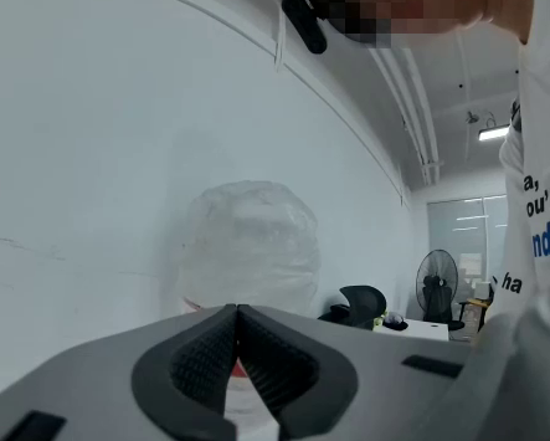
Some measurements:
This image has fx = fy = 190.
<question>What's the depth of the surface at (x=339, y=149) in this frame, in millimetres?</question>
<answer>Estimated at 1039mm.</answer>
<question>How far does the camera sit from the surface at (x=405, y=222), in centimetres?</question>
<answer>Depth: 246.2cm.</answer>
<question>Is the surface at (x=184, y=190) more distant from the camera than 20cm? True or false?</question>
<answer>True.</answer>
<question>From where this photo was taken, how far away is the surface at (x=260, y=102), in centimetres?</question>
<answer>About 61.3cm.</answer>
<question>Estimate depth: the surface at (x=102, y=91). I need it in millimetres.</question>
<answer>Somewhere near 256mm.</answer>
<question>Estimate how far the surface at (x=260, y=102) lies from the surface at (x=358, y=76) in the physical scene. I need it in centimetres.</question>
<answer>I'd say 168.2cm.</answer>
